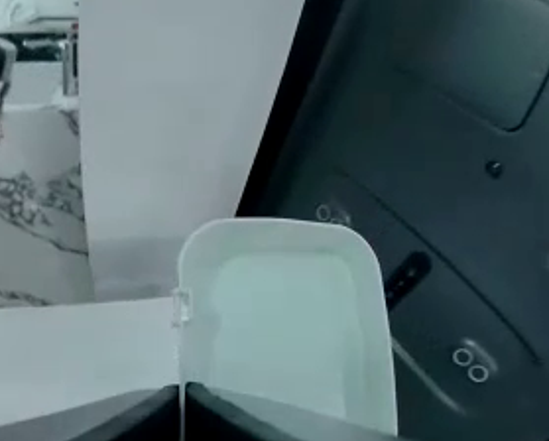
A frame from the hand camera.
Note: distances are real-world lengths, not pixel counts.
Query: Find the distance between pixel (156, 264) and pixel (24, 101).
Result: Approximately 17.4 inches
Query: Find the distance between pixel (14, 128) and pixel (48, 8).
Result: Approximately 110.6 inches
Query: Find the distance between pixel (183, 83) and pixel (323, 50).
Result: Approximately 7.3 inches
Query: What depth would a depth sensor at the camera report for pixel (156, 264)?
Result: Approximately 18.5 inches
